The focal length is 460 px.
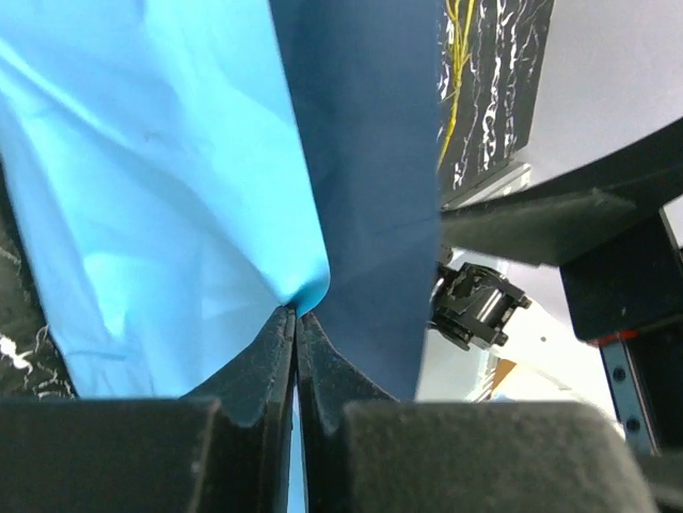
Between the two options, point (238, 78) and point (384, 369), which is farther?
point (384, 369)

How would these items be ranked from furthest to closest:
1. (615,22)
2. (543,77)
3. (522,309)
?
(543,77) > (615,22) > (522,309)

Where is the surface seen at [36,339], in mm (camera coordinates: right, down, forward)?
(-209, 57, 298)

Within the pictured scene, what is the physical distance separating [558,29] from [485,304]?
0.383 metres

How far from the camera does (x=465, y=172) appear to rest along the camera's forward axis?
2.028ft

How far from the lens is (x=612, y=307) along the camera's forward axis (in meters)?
0.197

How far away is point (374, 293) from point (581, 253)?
0.373ft

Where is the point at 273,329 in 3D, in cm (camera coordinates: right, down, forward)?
(-1.8, 1.9, 11.7)

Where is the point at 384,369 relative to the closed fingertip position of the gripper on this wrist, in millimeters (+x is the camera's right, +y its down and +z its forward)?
(29, 20, 14)

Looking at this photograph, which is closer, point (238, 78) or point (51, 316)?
point (238, 78)

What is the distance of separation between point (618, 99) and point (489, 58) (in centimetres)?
18.2

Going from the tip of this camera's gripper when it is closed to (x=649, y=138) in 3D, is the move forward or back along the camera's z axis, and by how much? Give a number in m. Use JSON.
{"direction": "forward", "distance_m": 0.029}

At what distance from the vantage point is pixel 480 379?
67.7 centimetres

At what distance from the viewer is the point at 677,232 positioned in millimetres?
623

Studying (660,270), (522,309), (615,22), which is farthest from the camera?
(615,22)

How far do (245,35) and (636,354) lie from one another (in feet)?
0.621

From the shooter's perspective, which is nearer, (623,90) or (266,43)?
(266,43)

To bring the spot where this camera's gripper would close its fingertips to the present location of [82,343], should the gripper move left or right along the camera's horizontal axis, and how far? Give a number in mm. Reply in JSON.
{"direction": "left", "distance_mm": 146}

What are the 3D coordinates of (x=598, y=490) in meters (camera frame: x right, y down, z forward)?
(0.016, 0.015, 0.031)

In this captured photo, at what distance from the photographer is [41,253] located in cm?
24.7

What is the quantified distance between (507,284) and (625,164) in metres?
0.340

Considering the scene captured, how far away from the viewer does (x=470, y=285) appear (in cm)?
51.5

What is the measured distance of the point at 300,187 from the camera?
0.443 feet

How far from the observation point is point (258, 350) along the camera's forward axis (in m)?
0.101

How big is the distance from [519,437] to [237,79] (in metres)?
0.120

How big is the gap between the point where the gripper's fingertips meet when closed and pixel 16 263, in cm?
22.4

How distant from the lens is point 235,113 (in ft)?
0.424
